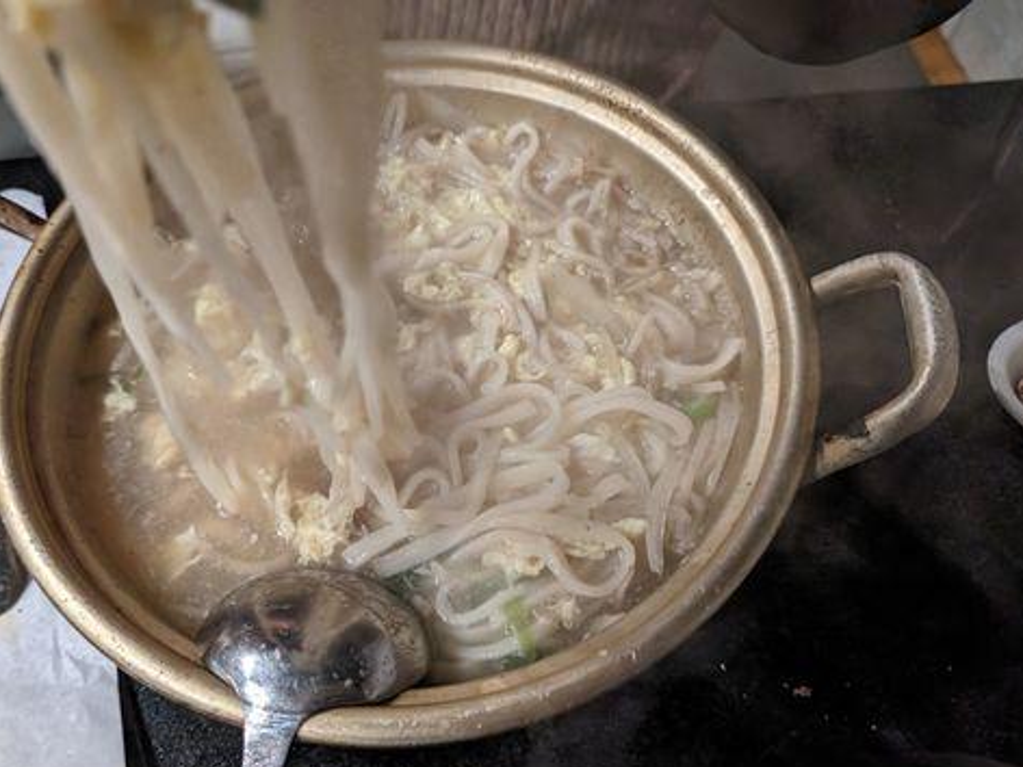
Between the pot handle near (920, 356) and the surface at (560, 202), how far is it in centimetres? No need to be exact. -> 17 centimeters
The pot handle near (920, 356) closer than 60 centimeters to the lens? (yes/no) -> yes
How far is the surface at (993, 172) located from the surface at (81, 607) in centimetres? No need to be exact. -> 45 centimeters
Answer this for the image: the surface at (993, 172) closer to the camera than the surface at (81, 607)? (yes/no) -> no
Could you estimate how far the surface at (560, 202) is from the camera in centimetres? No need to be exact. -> 60 centimeters
